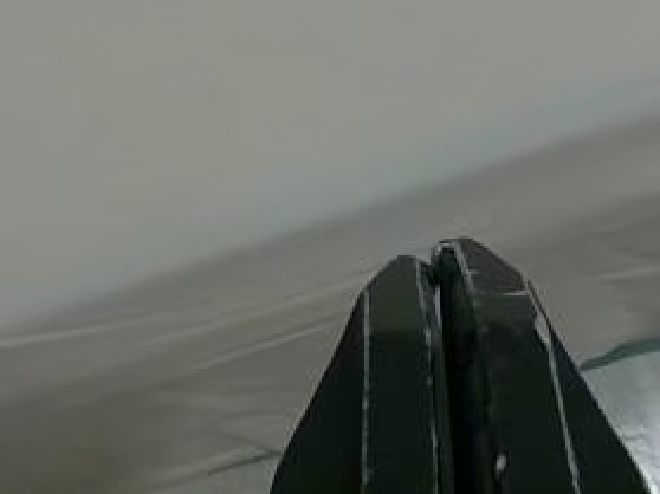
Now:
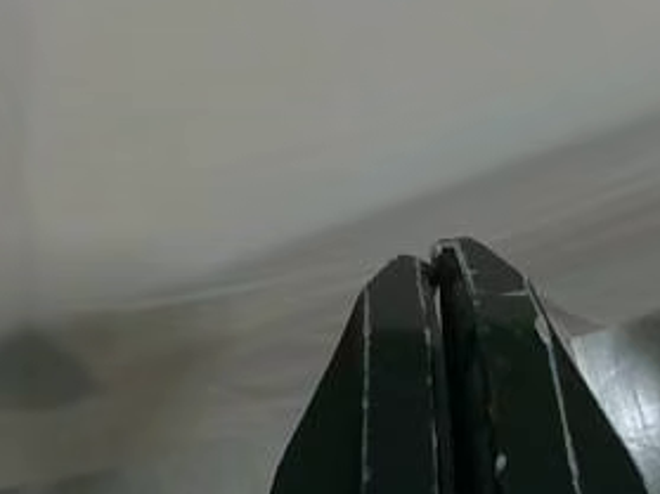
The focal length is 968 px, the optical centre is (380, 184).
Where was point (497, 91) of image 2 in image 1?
[315, 157]
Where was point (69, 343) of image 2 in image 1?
out of view
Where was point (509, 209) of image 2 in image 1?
[324, 267]
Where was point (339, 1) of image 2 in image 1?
[181, 72]
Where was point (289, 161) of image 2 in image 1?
[121, 214]
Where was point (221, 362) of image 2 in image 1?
[63, 413]
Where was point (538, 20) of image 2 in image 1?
[357, 96]
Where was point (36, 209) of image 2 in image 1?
out of view
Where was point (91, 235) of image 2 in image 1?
out of view
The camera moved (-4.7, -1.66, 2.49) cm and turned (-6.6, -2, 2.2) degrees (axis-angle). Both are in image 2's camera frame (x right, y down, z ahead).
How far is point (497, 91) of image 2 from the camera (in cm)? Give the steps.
Match in image 1: (315, 157)
Lens distortion: small
Without the rotation = (315, 157) rotated by (6.6, 2, -2.2) degrees = (345, 47)
Parallax in x = 345 - 497 = -152 px
Pixels from centre = 345 - 380 = -35 px
Depth = (focal length × move right - pixels from centre × move ahead) / parallax = (968 × (-4.7) - (-35) × 2.49) / (-152) = (-4549.6 - (-87.15)) / (-152) = -4462.45 / (-152) = 29.4 cm
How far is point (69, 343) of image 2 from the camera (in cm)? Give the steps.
Match in image 1: out of view, so can't triangulate
Depth ≈ 30.7 cm
